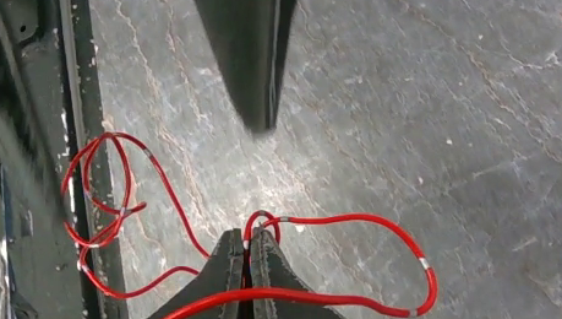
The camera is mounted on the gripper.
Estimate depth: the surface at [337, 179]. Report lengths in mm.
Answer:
About 313 millimetres
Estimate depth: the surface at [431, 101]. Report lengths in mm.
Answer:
About 307 millimetres
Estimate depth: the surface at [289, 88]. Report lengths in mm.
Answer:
About 338 millimetres
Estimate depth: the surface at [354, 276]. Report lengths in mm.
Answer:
About 295 millimetres
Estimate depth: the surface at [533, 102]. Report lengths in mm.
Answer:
About 289 millimetres
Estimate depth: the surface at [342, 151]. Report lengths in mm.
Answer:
About 316 millimetres
